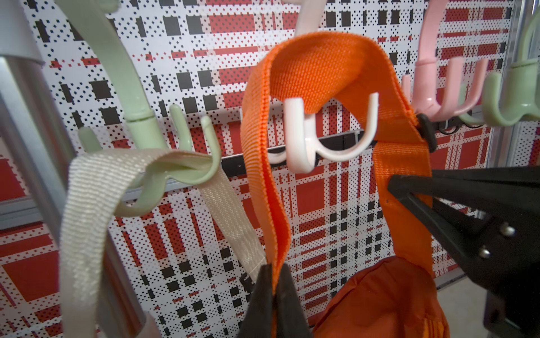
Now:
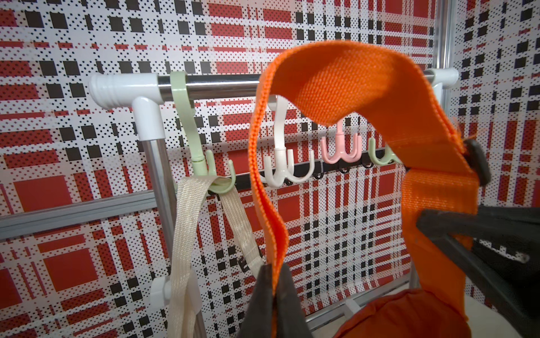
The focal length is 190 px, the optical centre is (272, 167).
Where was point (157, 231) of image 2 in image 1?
[144, 228]
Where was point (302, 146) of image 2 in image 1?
[328, 114]
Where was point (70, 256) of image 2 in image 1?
[36, 261]
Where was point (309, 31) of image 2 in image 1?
out of view
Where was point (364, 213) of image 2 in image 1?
hidden
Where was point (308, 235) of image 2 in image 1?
[334, 227]
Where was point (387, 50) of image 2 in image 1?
moved
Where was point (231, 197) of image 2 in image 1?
[219, 191]
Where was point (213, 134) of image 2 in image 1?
[206, 98]
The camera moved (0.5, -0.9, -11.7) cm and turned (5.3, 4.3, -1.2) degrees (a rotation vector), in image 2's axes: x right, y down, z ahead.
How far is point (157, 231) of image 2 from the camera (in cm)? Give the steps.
In image 1: (144, 228)
Lens distortion: small
Without the rotation = (144, 228) rotated by (-5.3, -4.3, 1.2) degrees = (115, 249)
Disparity in x = 115 - 157 = -42 px
Pixels from centre = 115 - 272 = -157 px
Depth = (focal length * move right - pixels from centre * move ahead) / disparity = (190 * 0.5 - (-157) * (-11.7)) / (-42) = (95 - 1836.9) / (-42) = -1741.9 / (-42) = 41.5 cm
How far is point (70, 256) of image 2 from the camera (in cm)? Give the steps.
In image 1: (36, 261)
Lens distortion: small, but non-square pixels can throw off triangulation
Estimated depth: about 36.7 cm
